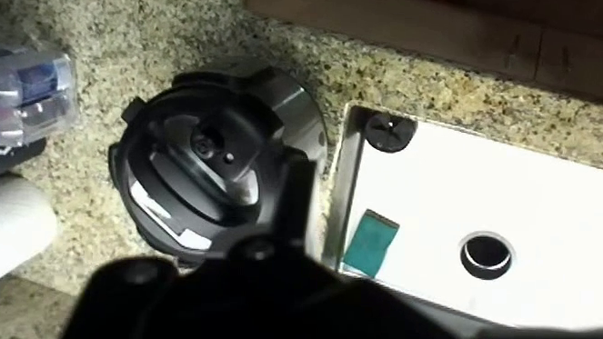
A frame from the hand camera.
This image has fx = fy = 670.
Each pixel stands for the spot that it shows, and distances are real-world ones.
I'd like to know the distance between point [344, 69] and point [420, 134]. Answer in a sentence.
A string stretched from point [344, 69] to point [420, 134] would measure 9.0 inches.
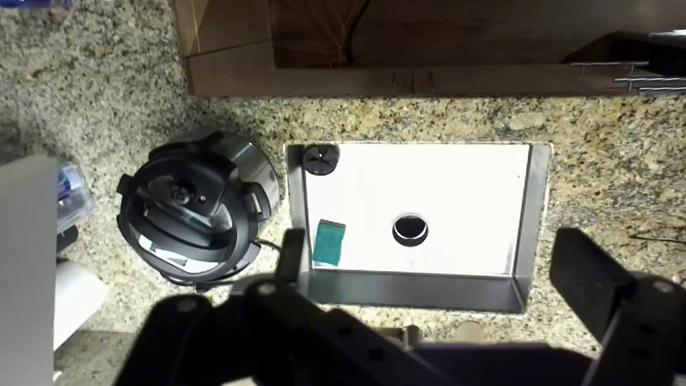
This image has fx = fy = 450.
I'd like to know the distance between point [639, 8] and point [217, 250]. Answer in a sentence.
A string stretched from point [639, 8] to point [217, 250] would measure 61.3 inches.
